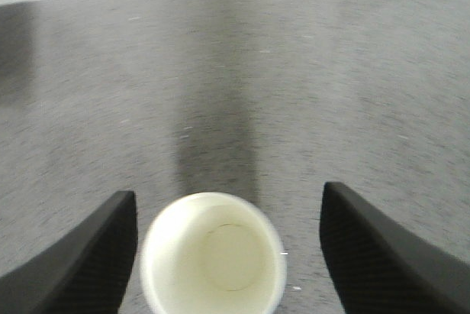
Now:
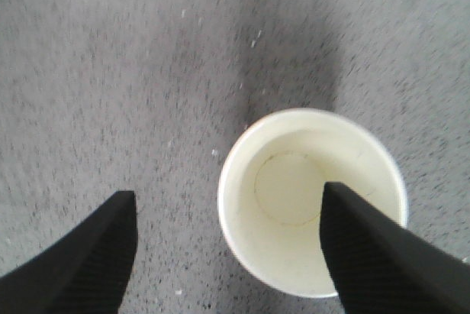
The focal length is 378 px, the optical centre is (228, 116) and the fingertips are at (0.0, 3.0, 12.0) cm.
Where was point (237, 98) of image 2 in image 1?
[177, 185]
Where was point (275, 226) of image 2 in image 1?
[220, 294]
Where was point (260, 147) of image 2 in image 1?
[185, 225]
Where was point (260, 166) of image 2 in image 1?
[203, 240]
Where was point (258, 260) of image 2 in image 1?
out of view
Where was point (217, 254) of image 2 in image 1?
out of view
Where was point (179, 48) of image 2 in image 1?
[125, 150]
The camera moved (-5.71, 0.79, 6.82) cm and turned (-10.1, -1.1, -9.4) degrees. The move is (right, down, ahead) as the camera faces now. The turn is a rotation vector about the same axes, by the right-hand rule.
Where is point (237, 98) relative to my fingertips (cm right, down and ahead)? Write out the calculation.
Match in image 1: (177, 185)
Lens distortion: small
With the camera's turn undone = (177, 185) rotated by (10.1, 1.1, 9.4) degrees = (180, 109)
Shift in x = 180 - 237 = -57 px
Pixels from centre = 180 - 228 = -48 px
Depth = (focal length * move right - pixels from centre * move ahead) / shift = (378 * (-5.71) - (-48) * 6.82) / (-57) = (-2158.38 - (-327.36)) / (-57) = -1831.02 / (-57) = 32.1 cm
Right of the camera = (x - centre x) * depth / focal length = (237 - 228) * 32.1 / 378 = 0.8 cm
Down from the camera = (y - centre y) * depth / focal length = (98 - 116) * 32.1 / 378 = -1.5 cm
Offset = (right, down, depth) - fingertips = (0.8, -1.5, 32.1) - (0.0, 3.0, 12.0) = (0.8, -4.5, 20.1) cm
Between the fingers? no
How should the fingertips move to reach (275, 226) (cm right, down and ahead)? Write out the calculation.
Match in image 1: (220, 294)
Lens distortion: small
With the camera's turn undone = (220, 294) rotated by (10.1, 1.1, 9.4) degrees = (206, 215)
Shift in x = 206 - 275 = -69 px
Pixels from centre = 206 - 228 = -22 px
Depth = (focal length * move right - pixels from centre * move ahead) / shift = (378 * (-5.71) - (-22) * 6.82) / (-69) = (-2158.38 - (-150.04)) / (-69) = -2008.34 / (-69) = 29.1 cm
Right of the camera = (x - centre x) * depth / focal length = (275 - 228) * 29.1 / 378 = 3.6 cm
Down from the camera = (y - centre y) * depth / focal length = (226 - 116) * 29.1 / 378 = 8.5 cm
Offset = (right, down, depth) - fingertips = (3.6, 8.5, 29.1) - (0.0, 3.0, 12.0) = (3.6, 5.5, 17.1) cm
Between the fingers? no
